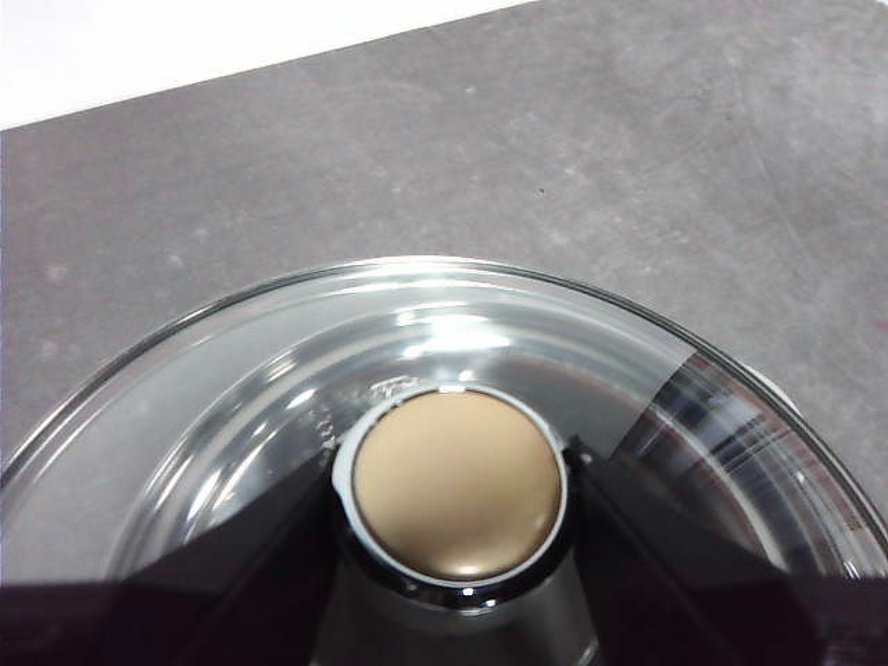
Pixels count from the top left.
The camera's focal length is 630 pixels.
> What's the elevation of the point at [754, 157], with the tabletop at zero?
It's 0.0 cm up.
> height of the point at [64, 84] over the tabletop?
Its height is 3.6 cm.
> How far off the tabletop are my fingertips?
The tips are 22.4 cm up.
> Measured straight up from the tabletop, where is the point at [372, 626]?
It's 22.4 cm up.
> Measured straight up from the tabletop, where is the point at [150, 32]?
Its height is 6.1 cm.
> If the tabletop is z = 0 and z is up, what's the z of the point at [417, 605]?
It's 24.5 cm up.
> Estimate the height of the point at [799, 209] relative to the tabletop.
It's 0.0 cm up.
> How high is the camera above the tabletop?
It's 34.5 cm up.
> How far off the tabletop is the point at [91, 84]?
It's 2.9 cm up.
